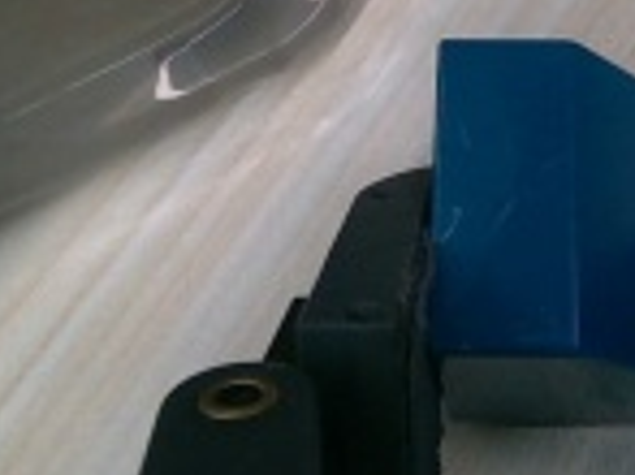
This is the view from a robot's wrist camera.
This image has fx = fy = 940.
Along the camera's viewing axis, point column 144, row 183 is 13.3 centimeters out.
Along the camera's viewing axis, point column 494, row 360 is 7.5 centimeters out.
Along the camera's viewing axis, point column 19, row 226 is 13.5 centimeters out.
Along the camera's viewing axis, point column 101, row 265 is 13.1 centimeters out.
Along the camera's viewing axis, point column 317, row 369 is 7.5 centimeters out.
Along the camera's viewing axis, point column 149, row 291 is 12.7 centimeters out.
